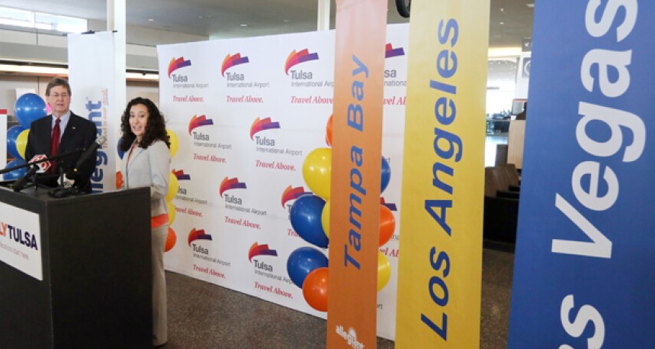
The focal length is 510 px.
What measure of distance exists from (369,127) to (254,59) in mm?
2322

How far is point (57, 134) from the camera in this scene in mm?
3699

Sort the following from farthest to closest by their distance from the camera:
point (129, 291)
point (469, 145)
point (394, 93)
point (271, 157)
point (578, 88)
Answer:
1. point (271, 157)
2. point (394, 93)
3. point (129, 291)
4. point (469, 145)
5. point (578, 88)

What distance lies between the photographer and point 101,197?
2489 mm

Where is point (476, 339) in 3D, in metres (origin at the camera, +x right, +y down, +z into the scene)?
(0.44, 0.49, 1.53)

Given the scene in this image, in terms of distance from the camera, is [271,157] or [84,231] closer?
[84,231]

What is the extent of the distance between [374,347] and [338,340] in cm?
28

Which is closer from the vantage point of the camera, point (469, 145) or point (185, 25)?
point (469, 145)

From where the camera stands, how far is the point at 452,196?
1.51m

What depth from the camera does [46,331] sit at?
233cm

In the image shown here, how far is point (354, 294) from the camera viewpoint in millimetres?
2103

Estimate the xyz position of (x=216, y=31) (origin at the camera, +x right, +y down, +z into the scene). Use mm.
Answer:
(-2928, -3751, 13513)

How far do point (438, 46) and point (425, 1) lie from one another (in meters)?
0.16

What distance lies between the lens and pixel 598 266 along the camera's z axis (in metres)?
1.19

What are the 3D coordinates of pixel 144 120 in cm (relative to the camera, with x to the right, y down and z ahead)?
(-110, -33, 310)

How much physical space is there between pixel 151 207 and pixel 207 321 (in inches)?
44.3

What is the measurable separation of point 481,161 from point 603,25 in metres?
0.46

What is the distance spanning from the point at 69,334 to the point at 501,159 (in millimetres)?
8789

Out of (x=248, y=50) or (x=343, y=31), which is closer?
(x=343, y=31)

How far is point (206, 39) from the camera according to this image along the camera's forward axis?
14.2m

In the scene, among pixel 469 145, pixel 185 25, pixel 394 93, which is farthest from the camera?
pixel 185 25

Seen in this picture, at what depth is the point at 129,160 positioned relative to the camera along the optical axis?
311 centimetres

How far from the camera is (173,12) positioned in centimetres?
1069
